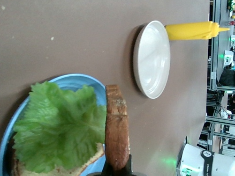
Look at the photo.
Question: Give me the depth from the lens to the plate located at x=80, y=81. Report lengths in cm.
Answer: About 28.9 cm.

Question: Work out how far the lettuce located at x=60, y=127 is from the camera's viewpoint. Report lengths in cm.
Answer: About 23.8 cm.

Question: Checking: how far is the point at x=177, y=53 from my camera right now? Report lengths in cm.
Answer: About 75.4 cm.

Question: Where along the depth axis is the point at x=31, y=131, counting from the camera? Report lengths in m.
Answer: About 0.216 m.

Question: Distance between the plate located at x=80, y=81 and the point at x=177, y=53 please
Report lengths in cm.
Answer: About 57.4 cm.

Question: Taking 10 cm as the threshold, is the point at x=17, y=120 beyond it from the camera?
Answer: Yes.

